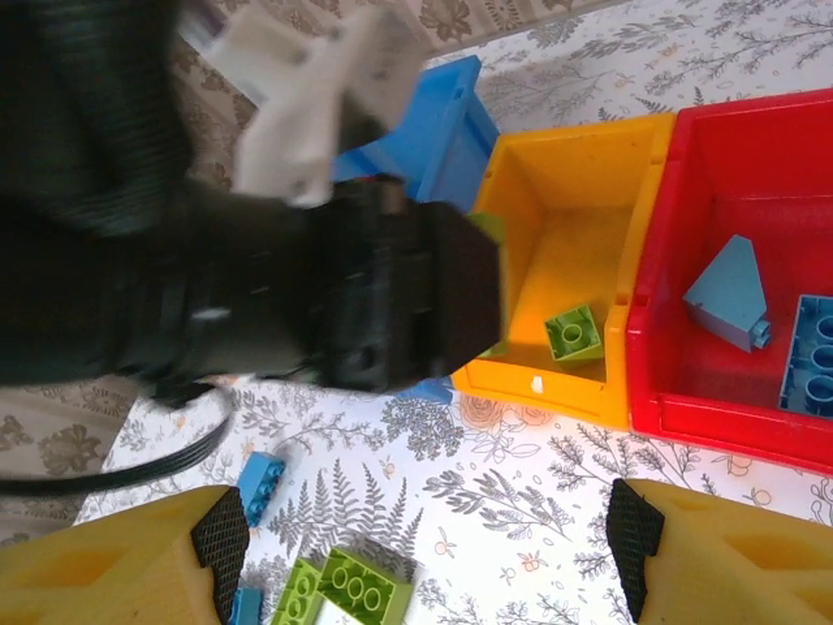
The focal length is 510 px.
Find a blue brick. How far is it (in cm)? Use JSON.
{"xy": [262, 474], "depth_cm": 42.7}
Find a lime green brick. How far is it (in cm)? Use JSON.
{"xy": [574, 335], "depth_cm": 33.4}
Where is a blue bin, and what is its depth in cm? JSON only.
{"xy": [440, 146], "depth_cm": 34.3}
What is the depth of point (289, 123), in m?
0.160
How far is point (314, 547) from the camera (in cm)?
39.9
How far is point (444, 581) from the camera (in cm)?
32.8
